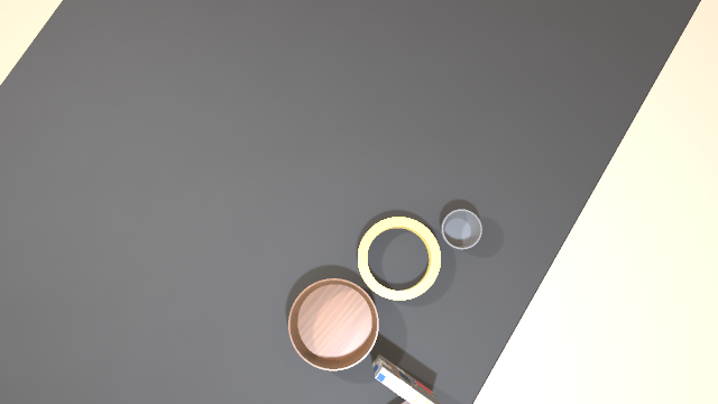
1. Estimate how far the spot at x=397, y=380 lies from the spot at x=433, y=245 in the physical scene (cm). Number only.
17.0
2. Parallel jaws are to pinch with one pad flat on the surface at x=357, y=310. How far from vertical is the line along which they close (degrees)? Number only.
0
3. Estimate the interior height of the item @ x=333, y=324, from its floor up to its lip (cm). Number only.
3.7
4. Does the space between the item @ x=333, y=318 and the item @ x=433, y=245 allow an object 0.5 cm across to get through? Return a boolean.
True
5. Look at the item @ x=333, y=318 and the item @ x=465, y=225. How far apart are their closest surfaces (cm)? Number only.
11.0
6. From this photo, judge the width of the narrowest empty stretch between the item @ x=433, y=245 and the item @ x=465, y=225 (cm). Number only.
0.8
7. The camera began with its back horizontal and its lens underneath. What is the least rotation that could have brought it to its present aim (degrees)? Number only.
8
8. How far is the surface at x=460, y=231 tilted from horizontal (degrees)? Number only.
0
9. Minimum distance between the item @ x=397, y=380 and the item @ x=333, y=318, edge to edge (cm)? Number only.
1.4
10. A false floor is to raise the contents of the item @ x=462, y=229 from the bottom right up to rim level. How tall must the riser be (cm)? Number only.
2.8
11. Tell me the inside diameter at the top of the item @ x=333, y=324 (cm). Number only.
9.8
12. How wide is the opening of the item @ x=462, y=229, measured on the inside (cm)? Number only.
4.4
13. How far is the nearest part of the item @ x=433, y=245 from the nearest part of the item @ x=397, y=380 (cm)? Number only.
6.6
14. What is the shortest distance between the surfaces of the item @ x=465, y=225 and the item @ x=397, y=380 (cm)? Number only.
15.2
